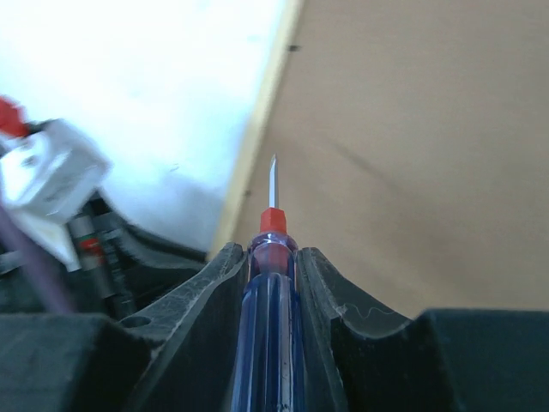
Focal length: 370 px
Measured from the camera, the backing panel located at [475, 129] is 25.8 centimeters away.
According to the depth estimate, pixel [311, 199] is 30.2 centimeters from the camera.
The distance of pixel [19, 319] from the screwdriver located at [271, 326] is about 8.5 centimeters.
